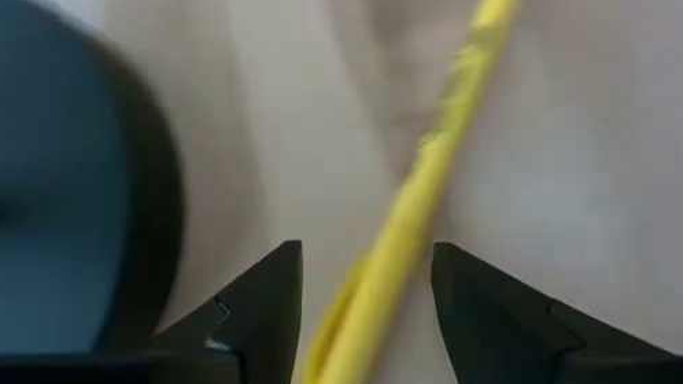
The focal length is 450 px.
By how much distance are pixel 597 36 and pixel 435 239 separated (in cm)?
7.4

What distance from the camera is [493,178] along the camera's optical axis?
12.8cm

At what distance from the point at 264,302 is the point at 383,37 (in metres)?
0.10

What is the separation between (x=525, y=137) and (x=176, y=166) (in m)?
0.11

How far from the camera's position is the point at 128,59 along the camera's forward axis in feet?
0.50

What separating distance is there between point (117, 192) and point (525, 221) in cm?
11.4

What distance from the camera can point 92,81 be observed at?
0.13 metres

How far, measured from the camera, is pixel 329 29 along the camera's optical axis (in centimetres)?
14.1

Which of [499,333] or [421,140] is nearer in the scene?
[499,333]

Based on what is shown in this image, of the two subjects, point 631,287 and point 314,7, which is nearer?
point 631,287

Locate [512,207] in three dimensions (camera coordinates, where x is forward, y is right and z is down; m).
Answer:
(0.126, 0.048, 0.004)

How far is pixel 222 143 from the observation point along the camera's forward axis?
0.14m

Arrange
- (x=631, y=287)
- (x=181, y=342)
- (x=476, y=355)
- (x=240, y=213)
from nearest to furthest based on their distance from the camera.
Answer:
1. (x=181, y=342)
2. (x=476, y=355)
3. (x=631, y=287)
4. (x=240, y=213)

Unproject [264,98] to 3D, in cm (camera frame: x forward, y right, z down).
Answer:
(14.3, -2.5, -3.1)

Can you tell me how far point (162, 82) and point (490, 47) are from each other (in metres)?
0.11

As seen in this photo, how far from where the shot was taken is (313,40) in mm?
142

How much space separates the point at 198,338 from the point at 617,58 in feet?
0.43

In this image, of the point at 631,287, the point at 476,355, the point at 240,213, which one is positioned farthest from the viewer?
the point at 240,213

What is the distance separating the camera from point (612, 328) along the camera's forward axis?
0.215 ft

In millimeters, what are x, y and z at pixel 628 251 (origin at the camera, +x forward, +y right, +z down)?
(120, 76, 16)

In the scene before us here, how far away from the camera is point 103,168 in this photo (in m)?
0.12

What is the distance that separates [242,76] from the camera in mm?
145

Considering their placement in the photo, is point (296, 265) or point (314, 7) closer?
point (296, 265)
